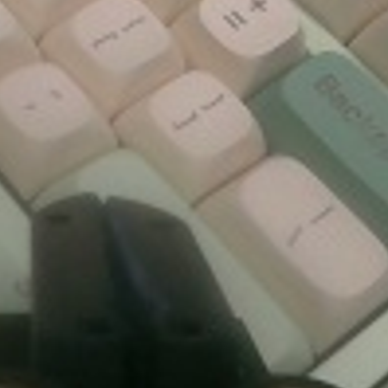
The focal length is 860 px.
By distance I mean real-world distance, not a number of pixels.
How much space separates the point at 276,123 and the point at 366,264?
0.086 feet

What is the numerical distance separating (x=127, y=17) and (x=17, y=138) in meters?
0.030

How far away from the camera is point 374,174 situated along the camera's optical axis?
0.431 feet

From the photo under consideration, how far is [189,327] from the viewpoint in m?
0.080

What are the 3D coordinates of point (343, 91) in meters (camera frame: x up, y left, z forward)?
(0.015, -0.022, 0.138)

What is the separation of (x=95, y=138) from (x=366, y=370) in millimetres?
50

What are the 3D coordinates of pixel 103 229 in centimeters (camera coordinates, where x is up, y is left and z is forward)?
(-0.4, 1.0, 9.4)

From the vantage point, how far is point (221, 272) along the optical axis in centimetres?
12.0

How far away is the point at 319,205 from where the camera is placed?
0.127m

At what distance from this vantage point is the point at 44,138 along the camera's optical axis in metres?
0.120

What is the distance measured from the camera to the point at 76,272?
8.7 cm

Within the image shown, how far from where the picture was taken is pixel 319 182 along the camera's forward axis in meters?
0.130

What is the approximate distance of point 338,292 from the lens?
121mm

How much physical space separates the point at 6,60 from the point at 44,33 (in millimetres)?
12

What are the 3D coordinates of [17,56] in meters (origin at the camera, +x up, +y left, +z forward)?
(0.021, 0.027, 0.128)

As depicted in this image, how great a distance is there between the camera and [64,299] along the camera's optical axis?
0.272 ft

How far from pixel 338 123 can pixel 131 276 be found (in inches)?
2.31
